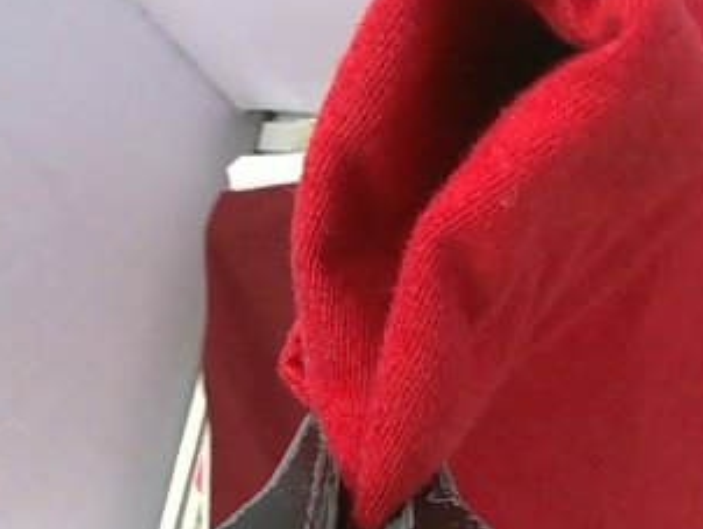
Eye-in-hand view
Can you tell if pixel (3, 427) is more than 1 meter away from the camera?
no
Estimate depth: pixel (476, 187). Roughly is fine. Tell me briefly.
Pixel (476, 187) sits about 0.10 meters away.
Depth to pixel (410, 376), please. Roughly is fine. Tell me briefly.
Around 0.10 meters.
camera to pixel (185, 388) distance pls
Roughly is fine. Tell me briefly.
I'd say 0.62 meters.
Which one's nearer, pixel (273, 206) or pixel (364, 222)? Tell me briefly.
Pixel (364, 222), I think.
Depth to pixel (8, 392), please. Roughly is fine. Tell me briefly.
The depth is 0.49 meters.
